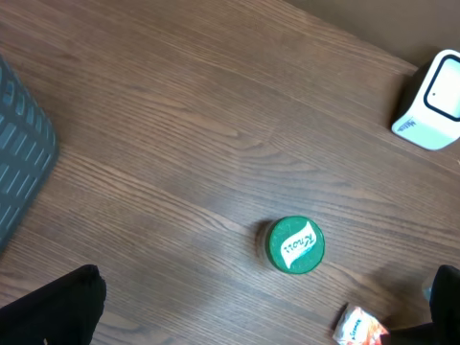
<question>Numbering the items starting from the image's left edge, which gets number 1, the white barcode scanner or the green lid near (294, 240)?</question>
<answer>the green lid</answer>
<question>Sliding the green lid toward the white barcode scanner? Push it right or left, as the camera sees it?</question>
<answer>right</answer>
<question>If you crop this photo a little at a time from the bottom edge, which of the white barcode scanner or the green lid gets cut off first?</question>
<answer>the green lid</answer>
